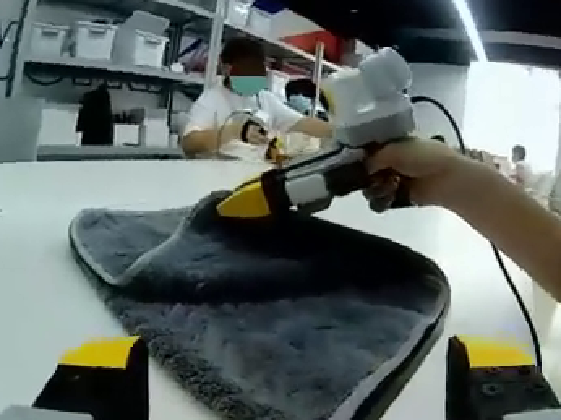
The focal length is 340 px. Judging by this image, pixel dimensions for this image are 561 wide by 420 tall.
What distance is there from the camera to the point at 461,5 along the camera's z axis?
3135mm

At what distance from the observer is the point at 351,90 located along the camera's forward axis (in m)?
0.281

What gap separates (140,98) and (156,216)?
3207 millimetres

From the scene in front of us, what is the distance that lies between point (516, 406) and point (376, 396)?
0.121 meters

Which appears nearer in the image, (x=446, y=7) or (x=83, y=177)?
(x=83, y=177)

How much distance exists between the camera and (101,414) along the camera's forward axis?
0.208 ft

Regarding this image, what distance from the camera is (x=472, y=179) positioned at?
0.256 meters

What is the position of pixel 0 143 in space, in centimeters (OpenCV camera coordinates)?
(-162.5, -35.0, 146.3)

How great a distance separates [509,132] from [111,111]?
5876 mm

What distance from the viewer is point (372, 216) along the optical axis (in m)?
0.667

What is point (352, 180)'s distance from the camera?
0.289 metres

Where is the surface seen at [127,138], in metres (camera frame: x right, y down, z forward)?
(-1.341, -0.604, 2.734)

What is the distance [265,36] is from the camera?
10.771 feet

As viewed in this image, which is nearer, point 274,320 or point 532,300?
point 274,320

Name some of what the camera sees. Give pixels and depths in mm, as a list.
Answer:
- seated person (240,102): 1856 mm
- grey towel (274,313): 243 mm

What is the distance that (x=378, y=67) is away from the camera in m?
0.262

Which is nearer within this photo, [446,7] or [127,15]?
[127,15]

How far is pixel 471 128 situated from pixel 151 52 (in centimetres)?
530.6
